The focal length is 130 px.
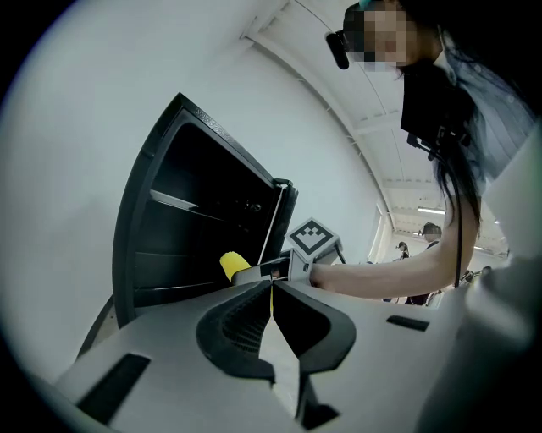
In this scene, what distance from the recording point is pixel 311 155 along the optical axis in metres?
1.361

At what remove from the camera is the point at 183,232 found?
45.4cm

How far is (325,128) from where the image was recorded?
1480mm

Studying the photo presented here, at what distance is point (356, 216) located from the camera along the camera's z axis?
2.150m

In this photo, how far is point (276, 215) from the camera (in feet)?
1.348

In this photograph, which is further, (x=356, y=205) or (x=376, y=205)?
(x=376, y=205)

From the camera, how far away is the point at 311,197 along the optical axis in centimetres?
141.4

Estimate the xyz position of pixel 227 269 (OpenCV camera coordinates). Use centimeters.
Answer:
(-9.0, 10.9, 24.1)

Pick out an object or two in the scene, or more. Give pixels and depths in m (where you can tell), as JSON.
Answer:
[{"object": "fridge", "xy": [196, 221]}, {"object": "corn", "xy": [233, 265], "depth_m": 0.241}]

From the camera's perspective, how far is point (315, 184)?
1439 mm

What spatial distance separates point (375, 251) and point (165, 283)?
4.625 m

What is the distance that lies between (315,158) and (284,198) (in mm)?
1271

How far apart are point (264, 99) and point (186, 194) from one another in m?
1.275

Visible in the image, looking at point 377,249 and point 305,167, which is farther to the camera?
point 377,249

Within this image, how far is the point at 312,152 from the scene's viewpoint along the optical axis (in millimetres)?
1374

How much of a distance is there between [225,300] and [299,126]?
161.0 cm

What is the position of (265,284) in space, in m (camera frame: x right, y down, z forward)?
(-0.005, 0.057, 0.098)

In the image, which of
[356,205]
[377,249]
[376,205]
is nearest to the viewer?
[356,205]
